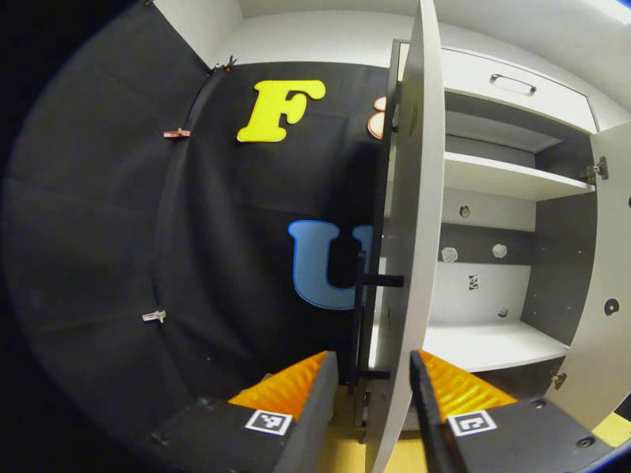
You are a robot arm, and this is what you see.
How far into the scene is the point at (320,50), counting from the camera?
31.6 centimetres.
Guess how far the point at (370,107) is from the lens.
30.6 centimetres.
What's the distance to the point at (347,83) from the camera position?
30.9 centimetres.
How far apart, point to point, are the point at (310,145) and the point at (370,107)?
10.4 centimetres.
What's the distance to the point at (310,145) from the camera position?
33.6 centimetres.
